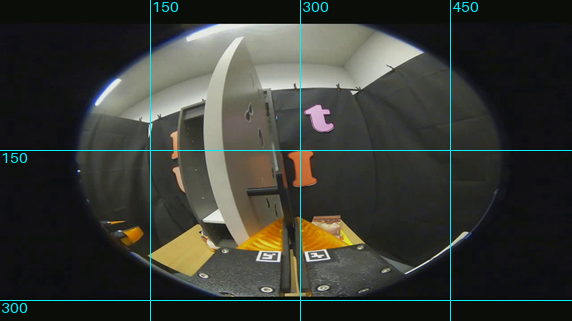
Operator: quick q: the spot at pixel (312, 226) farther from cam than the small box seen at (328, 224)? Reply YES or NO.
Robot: NO
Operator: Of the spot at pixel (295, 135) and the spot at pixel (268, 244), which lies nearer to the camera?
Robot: the spot at pixel (268, 244)
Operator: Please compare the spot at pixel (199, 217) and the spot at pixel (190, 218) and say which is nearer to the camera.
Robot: the spot at pixel (199, 217)
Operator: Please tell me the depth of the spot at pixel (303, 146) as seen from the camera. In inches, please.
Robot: approximately 37.7 inches
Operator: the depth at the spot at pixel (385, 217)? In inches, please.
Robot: approximately 33.5 inches
